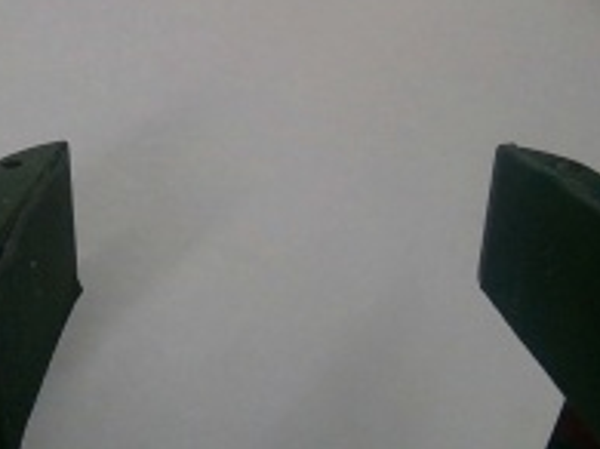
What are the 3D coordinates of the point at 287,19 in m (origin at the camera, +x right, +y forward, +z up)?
(-0.004, 0.197, 0.061)

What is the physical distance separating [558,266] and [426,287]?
0.097 metres

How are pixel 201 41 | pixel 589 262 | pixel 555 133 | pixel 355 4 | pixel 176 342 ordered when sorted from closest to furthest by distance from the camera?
pixel 589 262
pixel 176 342
pixel 201 41
pixel 355 4
pixel 555 133

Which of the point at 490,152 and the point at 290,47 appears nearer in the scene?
the point at 290,47

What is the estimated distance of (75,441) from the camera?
127 mm

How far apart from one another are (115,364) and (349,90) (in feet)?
0.352

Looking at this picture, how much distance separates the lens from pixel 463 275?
0.198m

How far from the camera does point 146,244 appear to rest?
149 millimetres

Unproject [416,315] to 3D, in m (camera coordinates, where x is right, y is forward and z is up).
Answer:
(0.030, 0.183, -0.024)

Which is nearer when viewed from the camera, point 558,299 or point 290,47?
point 558,299

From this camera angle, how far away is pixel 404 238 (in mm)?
190

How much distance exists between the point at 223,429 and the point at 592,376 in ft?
0.268

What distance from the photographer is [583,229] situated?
3.48 inches

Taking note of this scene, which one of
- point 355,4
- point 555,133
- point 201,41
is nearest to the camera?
point 201,41

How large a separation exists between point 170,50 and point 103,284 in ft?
0.218

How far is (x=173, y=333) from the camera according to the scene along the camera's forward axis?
0.477ft

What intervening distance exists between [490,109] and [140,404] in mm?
156

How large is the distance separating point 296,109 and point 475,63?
0.082 meters

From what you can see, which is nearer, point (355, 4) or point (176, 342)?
point (176, 342)

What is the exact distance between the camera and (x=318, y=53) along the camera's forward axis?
0.199 m

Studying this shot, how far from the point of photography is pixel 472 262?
0.201 m

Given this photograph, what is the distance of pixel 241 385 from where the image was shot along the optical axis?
15.0cm

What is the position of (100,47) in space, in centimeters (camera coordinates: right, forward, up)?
(-5.0, 15.9, 4.4)
